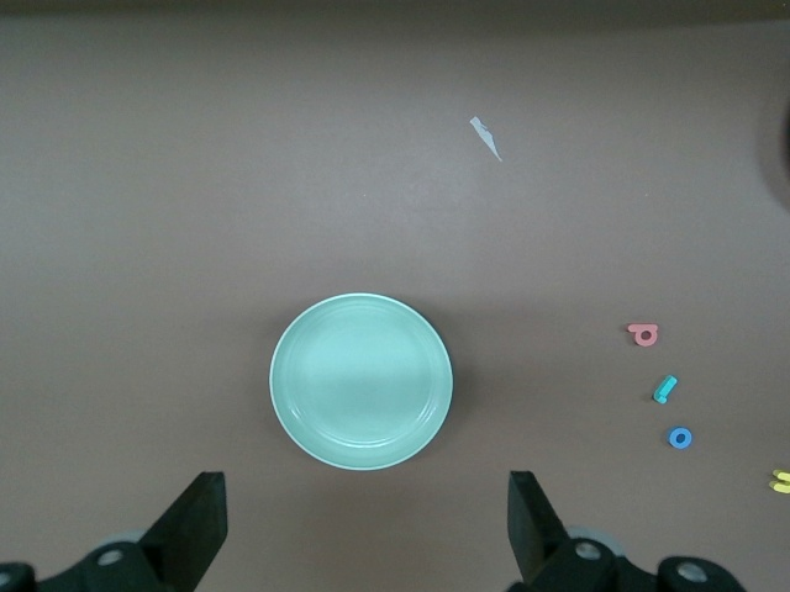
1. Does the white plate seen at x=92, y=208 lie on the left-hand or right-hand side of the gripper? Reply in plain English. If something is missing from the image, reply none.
none
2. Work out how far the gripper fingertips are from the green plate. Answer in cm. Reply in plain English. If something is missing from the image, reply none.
I estimate 37.9 centimeters.
